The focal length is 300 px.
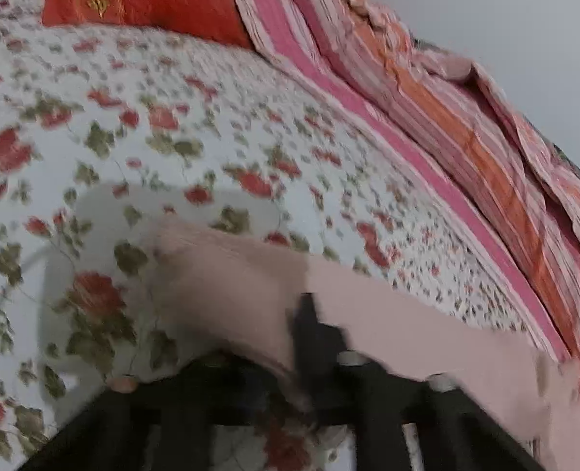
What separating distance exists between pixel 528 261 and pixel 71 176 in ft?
1.71

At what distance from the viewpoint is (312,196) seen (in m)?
0.19

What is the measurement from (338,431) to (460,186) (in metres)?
0.41

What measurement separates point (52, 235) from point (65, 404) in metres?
0.06

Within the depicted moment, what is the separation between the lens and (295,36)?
15.98 inches

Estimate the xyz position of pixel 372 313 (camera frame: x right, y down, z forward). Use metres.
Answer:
(0.041, 0.039, 0.142)

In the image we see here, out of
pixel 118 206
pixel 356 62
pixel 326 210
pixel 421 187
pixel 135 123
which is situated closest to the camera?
pixel 118 206

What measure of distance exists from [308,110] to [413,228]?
0.17m

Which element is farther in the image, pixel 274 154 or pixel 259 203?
pixel 274 154

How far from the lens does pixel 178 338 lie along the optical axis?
9.3cm

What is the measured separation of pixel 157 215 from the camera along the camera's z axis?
11.9cm

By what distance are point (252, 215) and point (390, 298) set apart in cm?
8.8

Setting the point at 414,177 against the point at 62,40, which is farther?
the point at 414,177

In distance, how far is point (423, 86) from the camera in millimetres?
365

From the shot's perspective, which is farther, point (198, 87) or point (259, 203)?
point (198, 87)

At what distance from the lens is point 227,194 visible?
0.492ft

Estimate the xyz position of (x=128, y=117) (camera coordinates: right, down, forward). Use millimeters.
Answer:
(-94, -69, 146)

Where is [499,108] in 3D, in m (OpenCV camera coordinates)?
(0.309, -0.182, 0.326)

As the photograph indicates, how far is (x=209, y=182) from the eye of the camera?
0.488 feet

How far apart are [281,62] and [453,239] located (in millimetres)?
323

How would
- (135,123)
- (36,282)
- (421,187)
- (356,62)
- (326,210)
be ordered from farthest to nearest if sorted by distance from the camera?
(356,62), (421,187), (326,210), (135,123), (36,282)

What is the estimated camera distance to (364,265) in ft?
0.57

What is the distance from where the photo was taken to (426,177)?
13.95 inches
